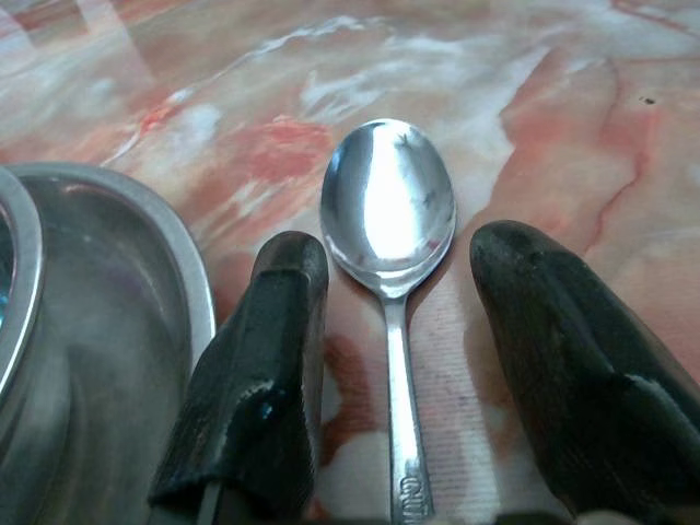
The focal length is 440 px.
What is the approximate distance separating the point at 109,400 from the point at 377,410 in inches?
2.83

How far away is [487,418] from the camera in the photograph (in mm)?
96

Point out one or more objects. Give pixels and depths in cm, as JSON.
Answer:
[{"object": "spoon", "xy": [391, 240], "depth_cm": 11.9}]

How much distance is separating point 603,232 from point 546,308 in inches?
2.86

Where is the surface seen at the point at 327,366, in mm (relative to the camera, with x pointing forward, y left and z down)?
(114, 5, 28)

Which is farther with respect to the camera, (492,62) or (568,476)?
(492,62)

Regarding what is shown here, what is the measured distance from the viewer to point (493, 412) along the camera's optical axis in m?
0.096

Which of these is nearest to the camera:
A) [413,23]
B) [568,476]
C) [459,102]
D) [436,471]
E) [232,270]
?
[568,476]

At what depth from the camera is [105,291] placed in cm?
13.8

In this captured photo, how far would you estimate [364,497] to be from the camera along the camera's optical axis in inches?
3.65

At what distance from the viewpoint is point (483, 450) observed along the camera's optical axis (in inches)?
3.62

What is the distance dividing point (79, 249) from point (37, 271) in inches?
2.62

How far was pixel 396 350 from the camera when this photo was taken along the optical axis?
106mm

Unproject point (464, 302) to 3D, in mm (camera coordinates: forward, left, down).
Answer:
(115, -31, 12)

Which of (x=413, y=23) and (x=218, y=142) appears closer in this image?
(x=218, y=142)

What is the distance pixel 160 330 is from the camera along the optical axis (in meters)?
0.126

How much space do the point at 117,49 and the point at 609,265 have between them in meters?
0.310

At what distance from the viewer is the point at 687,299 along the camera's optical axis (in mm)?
107
